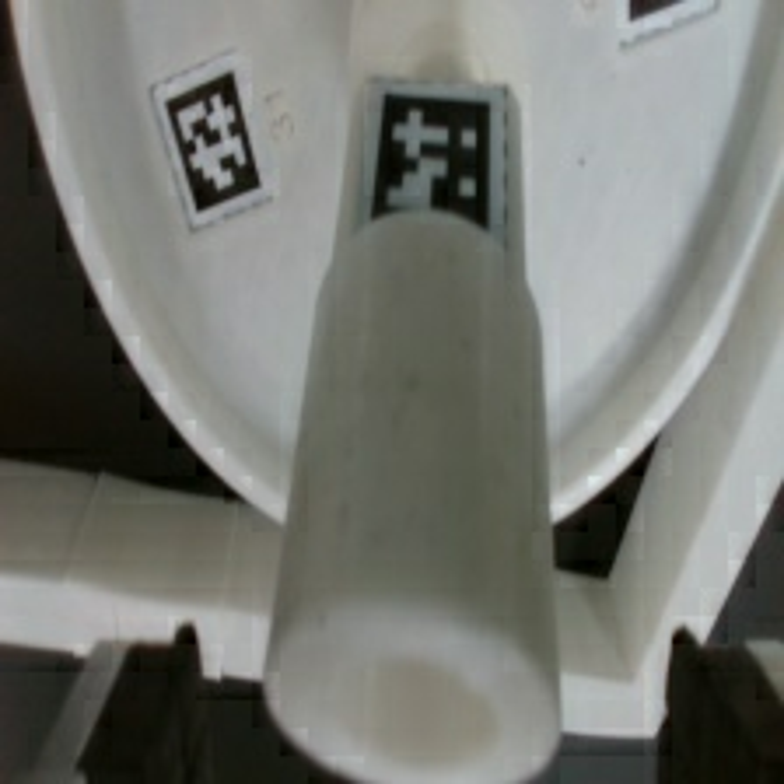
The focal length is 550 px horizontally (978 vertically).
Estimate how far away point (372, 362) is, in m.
0.08
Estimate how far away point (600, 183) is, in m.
0.16
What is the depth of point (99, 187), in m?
0.14
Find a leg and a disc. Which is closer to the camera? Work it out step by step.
Leg: at (421, 456), depth ≈ 7.0 cm
Disc: at (211, 246), depth ≈ 16.1 cm
Depths: 7.0 < 16.1
Closer: leg
